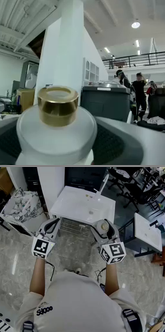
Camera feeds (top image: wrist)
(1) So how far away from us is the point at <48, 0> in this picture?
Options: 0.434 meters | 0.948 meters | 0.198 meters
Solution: 0.948 meters
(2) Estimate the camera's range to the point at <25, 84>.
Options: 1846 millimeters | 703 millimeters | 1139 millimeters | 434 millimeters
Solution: 1846 millimeters
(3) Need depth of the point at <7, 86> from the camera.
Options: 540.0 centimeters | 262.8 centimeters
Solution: 262.8 centimeters
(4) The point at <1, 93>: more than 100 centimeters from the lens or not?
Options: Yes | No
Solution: Yes
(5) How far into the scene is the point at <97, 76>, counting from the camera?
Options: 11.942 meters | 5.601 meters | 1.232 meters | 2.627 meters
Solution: 2.627 meters
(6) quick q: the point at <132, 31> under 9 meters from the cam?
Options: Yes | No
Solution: Yes
